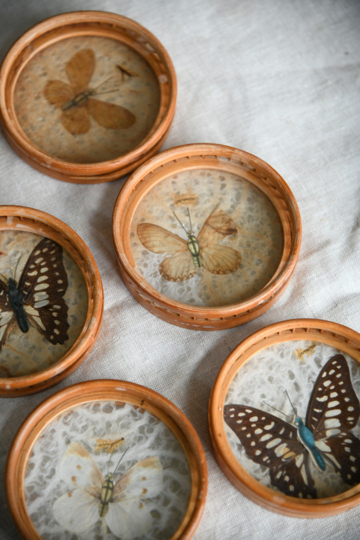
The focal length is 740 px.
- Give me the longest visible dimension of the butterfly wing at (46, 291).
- roughly 5.1 centimetres
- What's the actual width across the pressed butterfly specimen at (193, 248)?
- roughly 4.7 centimetres
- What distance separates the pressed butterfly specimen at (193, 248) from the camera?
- roughly 37.7 centimetres
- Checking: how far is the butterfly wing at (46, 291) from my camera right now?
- roughly 36.5 centimetres
